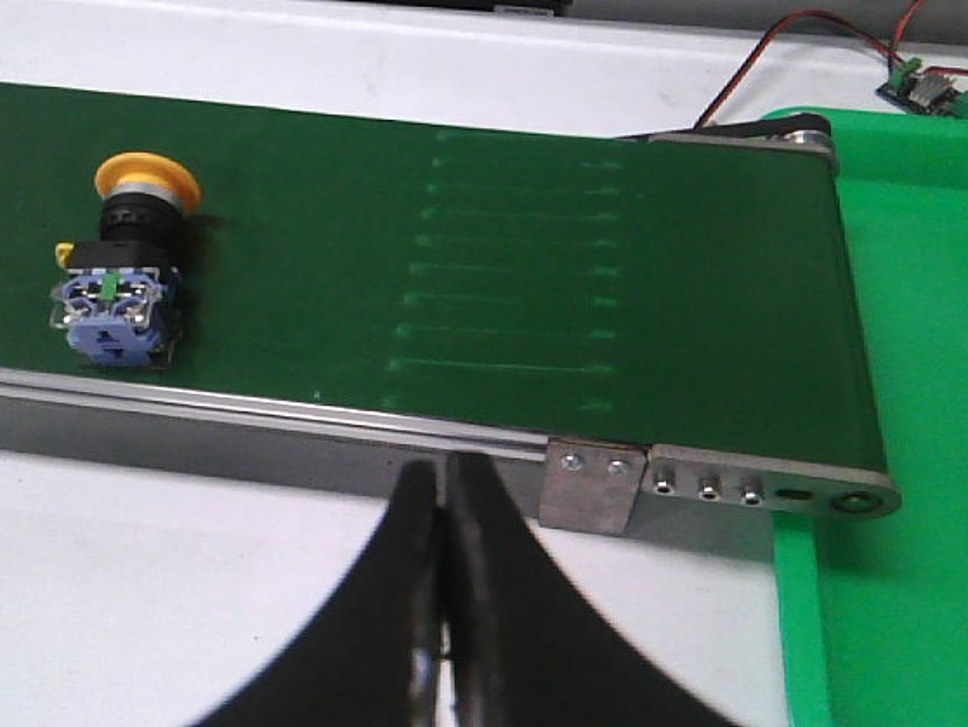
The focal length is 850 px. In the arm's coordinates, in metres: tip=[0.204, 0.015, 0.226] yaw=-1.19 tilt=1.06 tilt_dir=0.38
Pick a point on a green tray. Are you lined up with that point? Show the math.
Green tray: pixel (915, 417)
Going straight down, the gripper lands: below the picture
Offset right in the picture ≈ 0.191 m
Offset up in the picture ≈ 0.138 m
Picture right, in the arm's axes = (cos(yaw), sin(yaw)) = (cos(-1.19), sin(-1.19)) = (0.372, -0.928)
Picture up, in the arm's axes = (-sin(yaw), cos(yaw)) = (0.928, 0.372)
Move = offset right × picture right + offset up × picture up = 0.191 × (0.372, -0.928) + 0.138 × (0.928, 0.372) = (0.199, -0.126) m
Target = tip + move = (0.204, 0.015) + (0.199, -0.126) = (0.403, -0.111) m
Distance to move = √(0.199² + (-0.126)²) = 0.236 m
Lined up (within 0.02 m)? 0.236 ≥ 0.02, so no
